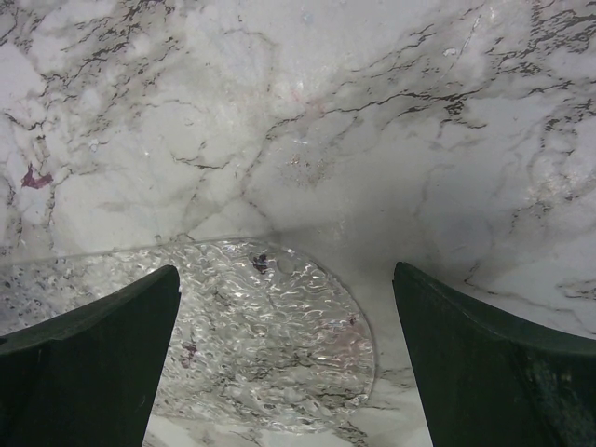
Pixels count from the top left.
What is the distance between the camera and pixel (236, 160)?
0.160m

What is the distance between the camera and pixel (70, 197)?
0.205m

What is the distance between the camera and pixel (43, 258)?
0.232m

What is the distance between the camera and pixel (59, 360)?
0.075m

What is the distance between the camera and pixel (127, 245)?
0.201m

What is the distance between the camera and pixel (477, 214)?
0.134m

